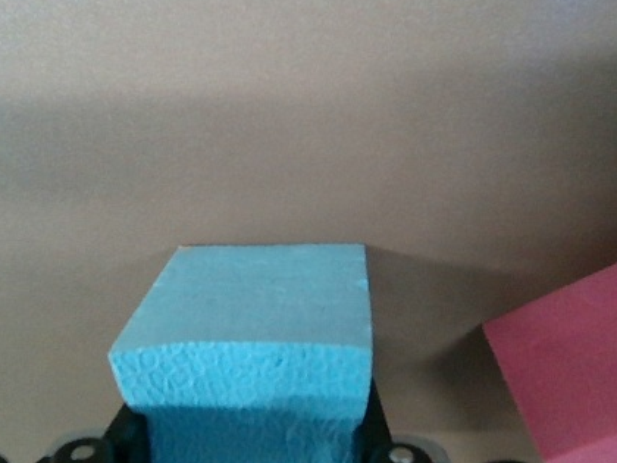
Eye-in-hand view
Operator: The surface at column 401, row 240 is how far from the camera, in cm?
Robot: 17.5 cm
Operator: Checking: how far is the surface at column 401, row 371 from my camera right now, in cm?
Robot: 19.2 cm
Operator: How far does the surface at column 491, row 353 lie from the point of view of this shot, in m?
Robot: 0.187 m
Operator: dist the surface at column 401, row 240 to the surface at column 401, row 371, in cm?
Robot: 4.7 cm
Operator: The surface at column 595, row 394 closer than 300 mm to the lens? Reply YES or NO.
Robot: YES
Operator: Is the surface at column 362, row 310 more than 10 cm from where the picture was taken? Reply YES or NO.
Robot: YES
